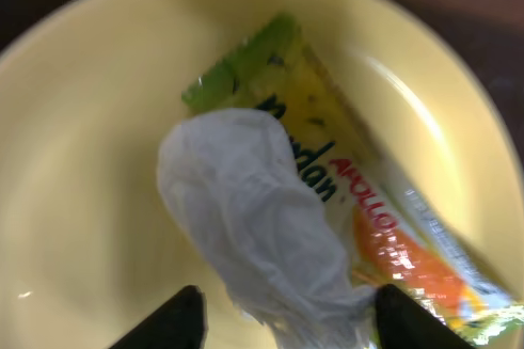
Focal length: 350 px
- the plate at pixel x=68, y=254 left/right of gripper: left
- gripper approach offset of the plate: 1.4 centimetres
